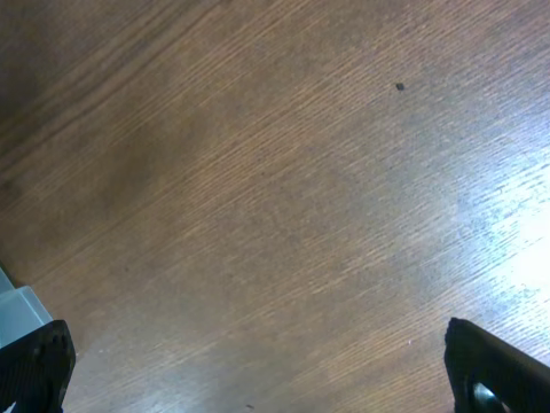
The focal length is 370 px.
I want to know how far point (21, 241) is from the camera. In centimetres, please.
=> 25.8 centimetres from the camera.
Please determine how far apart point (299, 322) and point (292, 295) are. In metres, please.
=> It comes to 0.020 metres.
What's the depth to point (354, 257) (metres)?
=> The camera is 0.239 metres from point (354, 257).
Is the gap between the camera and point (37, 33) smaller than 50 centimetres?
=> yes
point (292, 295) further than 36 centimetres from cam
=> no
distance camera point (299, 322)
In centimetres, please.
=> 25.0 centimetres, roughly.
